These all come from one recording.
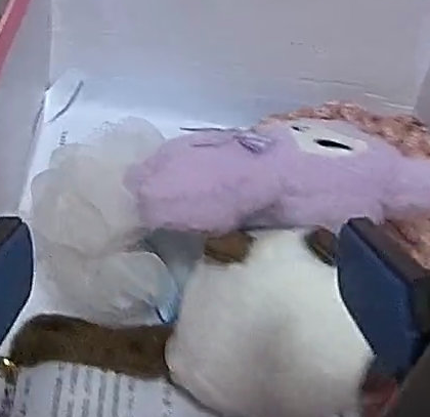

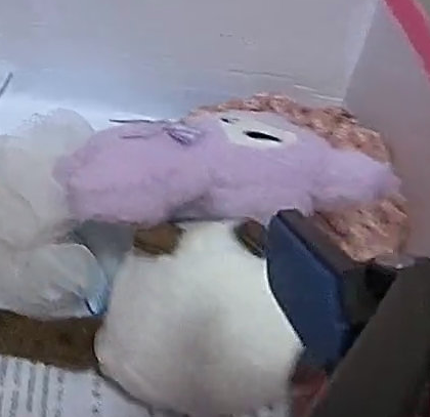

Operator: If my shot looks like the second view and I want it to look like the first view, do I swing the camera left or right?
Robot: Left.
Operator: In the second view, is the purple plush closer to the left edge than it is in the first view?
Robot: Yes.
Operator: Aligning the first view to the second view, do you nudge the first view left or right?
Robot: Left.
